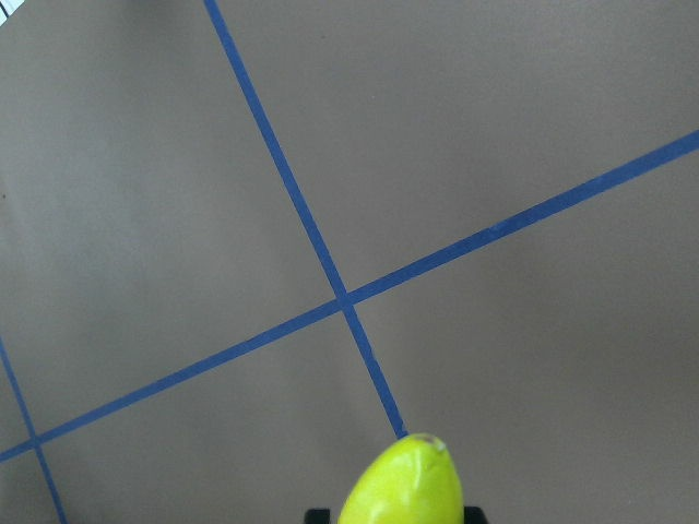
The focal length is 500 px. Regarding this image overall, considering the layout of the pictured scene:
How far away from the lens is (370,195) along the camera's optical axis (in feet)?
1.225

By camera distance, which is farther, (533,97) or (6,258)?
(6,258)

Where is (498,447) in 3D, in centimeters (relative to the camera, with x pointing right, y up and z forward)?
(10.3, -13.0, 35.0)

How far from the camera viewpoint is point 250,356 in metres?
0.424

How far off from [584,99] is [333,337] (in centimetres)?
24.0

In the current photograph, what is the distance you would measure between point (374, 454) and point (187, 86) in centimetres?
33.9

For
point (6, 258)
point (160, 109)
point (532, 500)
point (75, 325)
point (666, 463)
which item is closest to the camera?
point (666, 463)

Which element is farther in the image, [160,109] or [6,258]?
[6,258]

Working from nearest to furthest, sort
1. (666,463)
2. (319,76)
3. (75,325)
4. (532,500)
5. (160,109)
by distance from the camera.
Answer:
(666,463)
(532,500)
(319,76)
(160,109)
(75,325)

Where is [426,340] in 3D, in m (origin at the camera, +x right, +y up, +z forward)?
(0.055, -0.058, 0.364)

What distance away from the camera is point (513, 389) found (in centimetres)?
34.3

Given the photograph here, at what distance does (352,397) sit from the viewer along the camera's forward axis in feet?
1.281

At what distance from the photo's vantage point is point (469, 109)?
34.2cm

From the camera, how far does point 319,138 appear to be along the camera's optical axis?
1.267 ft

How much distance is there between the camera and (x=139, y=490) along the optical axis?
0.485 meters

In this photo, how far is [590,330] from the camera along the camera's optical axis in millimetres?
322

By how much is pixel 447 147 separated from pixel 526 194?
0.063 m

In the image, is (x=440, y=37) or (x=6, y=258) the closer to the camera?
(x=440, y=37)

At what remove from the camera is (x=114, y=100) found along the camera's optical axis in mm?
463

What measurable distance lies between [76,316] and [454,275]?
37.8cm

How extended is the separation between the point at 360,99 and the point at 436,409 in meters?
0.233

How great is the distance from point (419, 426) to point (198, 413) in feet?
0.669

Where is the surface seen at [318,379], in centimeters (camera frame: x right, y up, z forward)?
(-2.5, -9.5, 40.1)
